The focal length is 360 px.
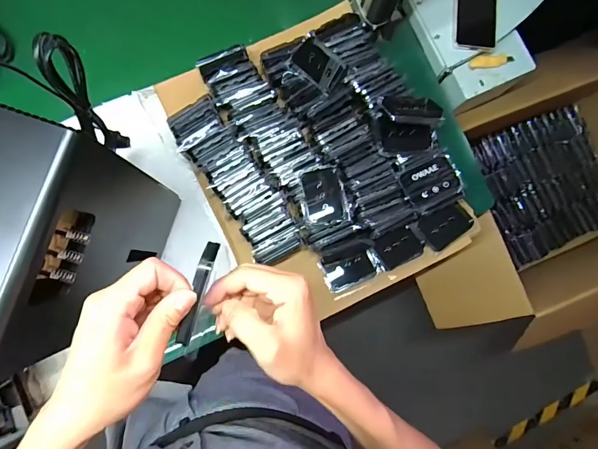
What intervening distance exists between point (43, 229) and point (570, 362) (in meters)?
1.800

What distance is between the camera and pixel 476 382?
1413mm

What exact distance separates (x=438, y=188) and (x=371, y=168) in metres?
0.109

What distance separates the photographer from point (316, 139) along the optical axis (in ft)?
1.927

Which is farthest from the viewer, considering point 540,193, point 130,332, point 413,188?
point 540,193

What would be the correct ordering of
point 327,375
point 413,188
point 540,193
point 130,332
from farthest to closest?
point 540,193 → point 413,188 → point 327,375 → point 130,332

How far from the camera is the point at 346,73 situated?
1.933 ft

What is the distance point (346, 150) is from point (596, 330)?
1.474 metres

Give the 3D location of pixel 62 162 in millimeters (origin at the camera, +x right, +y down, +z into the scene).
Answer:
(-184, -48, 277)

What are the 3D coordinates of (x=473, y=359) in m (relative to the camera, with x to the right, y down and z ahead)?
(0.679, 0.522, 1.407)

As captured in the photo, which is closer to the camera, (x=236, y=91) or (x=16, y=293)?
(x=16, y=293)

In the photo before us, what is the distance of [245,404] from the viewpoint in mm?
387

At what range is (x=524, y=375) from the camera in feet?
4.587

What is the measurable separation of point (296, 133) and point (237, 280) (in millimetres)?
340

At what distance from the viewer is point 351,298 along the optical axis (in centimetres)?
59.6

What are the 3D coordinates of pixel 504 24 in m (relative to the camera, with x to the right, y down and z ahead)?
(0.385, -0.375, 0.679)

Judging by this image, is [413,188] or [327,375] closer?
[327,375]

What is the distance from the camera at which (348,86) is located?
59.8 cm

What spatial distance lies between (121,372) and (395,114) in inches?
18.99

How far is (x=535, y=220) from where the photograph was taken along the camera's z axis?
0.961 metres

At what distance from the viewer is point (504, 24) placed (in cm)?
67.9

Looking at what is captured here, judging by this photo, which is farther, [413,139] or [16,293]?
[413,139]

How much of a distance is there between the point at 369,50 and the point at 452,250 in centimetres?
36.4
